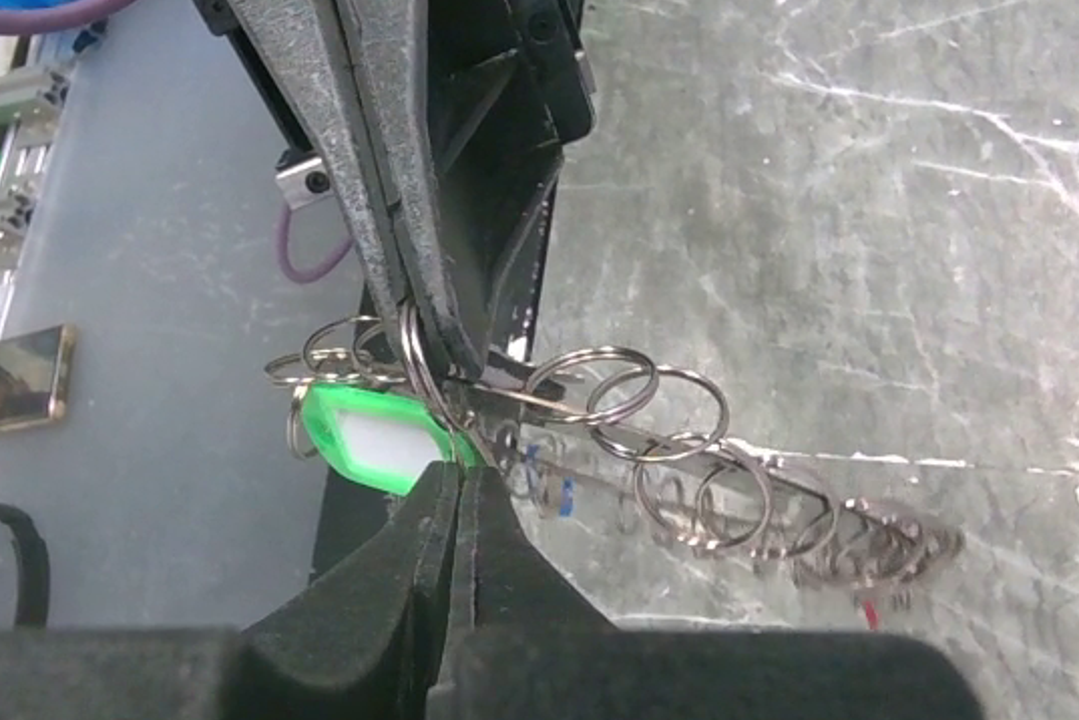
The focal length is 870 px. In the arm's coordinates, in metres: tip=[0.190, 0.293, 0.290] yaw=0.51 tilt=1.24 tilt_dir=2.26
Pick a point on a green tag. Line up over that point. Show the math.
Green tag: at (376, 435)
Going straight down, the gripper lands at: (784, 598)
Offset right in the image ≈ -0.021 m
Offset up in the image ≈ 0.013 m
Image right, in the arm's axes = (cos(yaw), sin(yaw)) = (cos(0.51), sin(0.51)) = (0.873, 0.488)
Image up, in the arm's axes = (-sin(yaw), cos(yaw)) = (-0.488, 0.873)
Move = offset right × image right + offset up × image up = -0.021 × (0.873, 0.488) + 0.013 × (-0.488, 0.873) = (-0.025, 0.001) m
Goal = tip + move = (0.190, 0.293) + (-0.025, 0.001) = (0.165, 0.294) m
Distance to move = √((-0.025)² + 0.001²) = 0.025 m
Lined up to begin with (within 0.02 m)? 0.025 ≥ 0.02, so no
